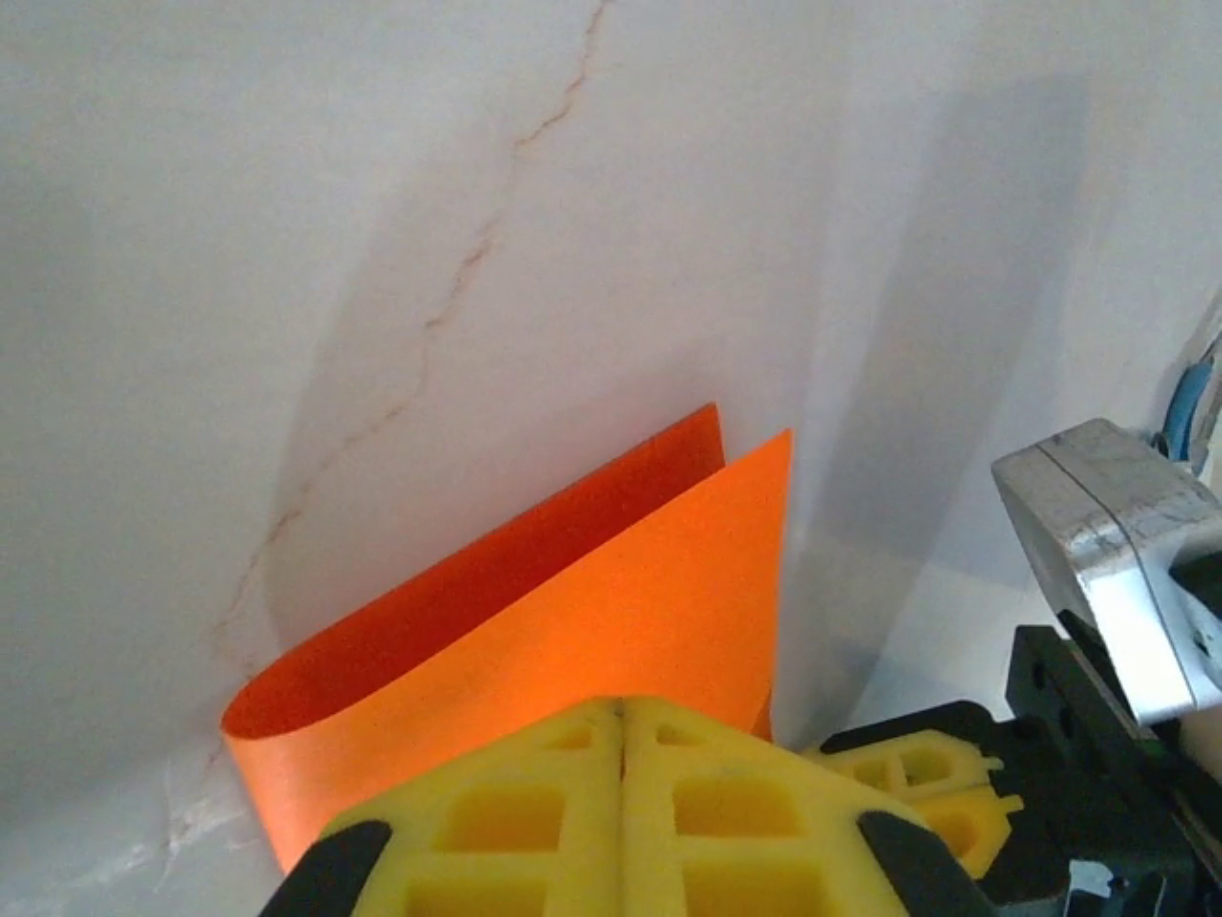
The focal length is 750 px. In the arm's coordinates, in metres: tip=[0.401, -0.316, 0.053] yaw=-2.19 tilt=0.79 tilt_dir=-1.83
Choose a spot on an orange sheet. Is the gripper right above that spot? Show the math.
Orange sheet: at (634, 583)
Going straight down, the gripper lands at: (488, 658)
Gap right in the image ≈ 0.030 m
Gap up in the image ≈ 0.004 m
Image right, in the arm's axes = (cos(yaw), sin(yaw)) = (cos(-2.19), sin(-2.19)) = (-0.580, -0.814)
Image up, in the arm's axes = (-sin(yaw), cos(yaw)) = (0.814, -0.580)
Move = gap right × image right + gap up × image up = 0.030 × (-0.580, -0.814) + 0.004 × (0.814, -0.580) = (-0.014, -0.027) m
Target = tip + move = (0.401, -0.316) + (-0.014, -0.027) = (0.387, -0.343) m
Length of the move = √((-0.014)² + (-0.027)²) = 0.030 m
Lined up (within 0.02 m)? 0.030 ≥ 0.02, so no
